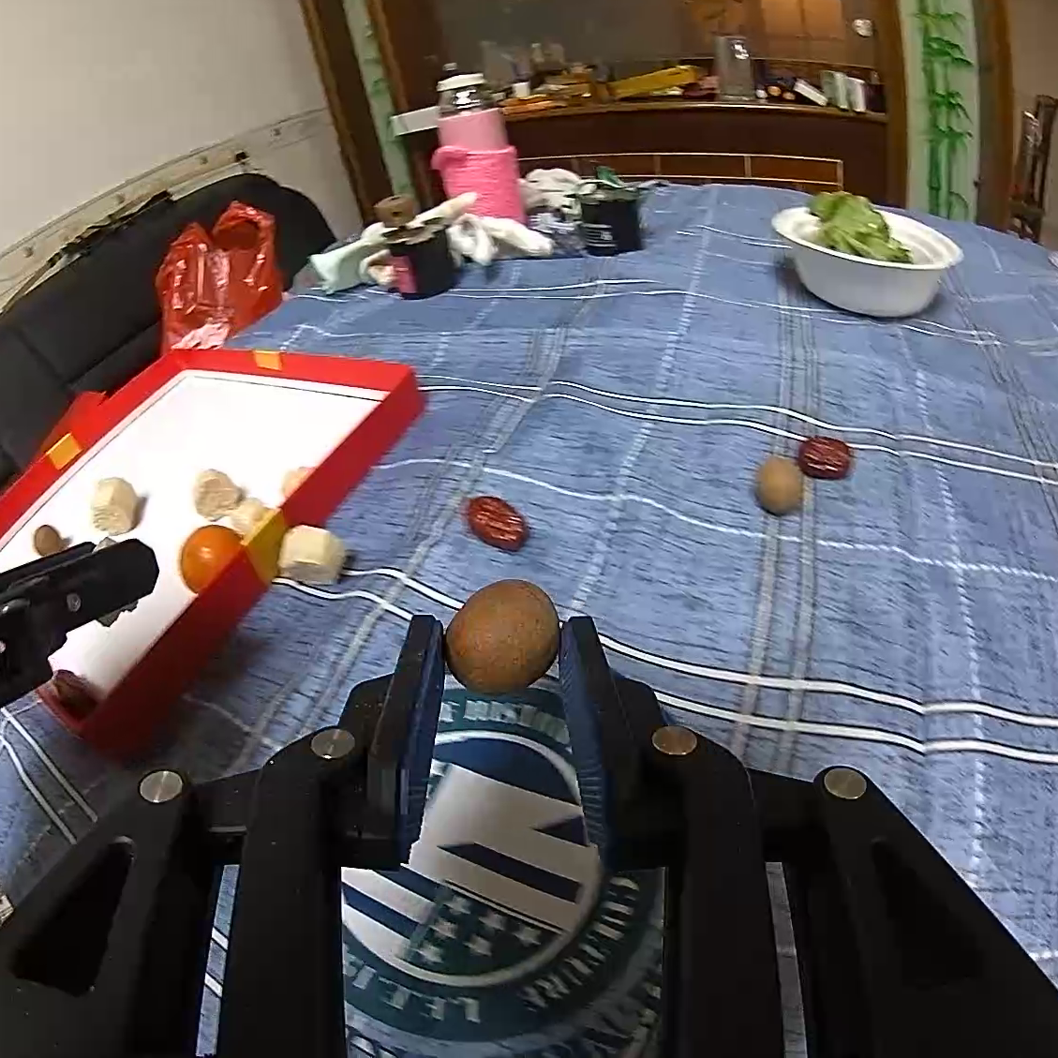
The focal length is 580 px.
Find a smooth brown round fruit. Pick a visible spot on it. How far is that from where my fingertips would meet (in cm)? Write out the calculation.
Where the fingertips would meet: pixel (502, 643), depth: about 12.9 cm
Smooth brown round fruit: pixel (501, 637), depth: about 11.9 cm
Forward = object depth - fingertip depth = 11.9 - 12.9 = -1.0 cm
Right of the fingertips: about 0.0 cm
Down from the fingertips: about -0.4 cm
Distance = sqrt(forward^2 + right^2 + down^2) = sqrt((-1.0)^2 + 0.0^2 + (-0.4)^2) = 1.1 cm
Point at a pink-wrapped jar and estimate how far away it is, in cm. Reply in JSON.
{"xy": [476, 163], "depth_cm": 51.4}
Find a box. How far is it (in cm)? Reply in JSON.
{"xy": [347, 450], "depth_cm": 28.4}
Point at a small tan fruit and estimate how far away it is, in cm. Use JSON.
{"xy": [778, 485], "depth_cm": 21.9}
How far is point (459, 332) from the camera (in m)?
0.417
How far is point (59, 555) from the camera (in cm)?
14.4
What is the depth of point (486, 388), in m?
0.343
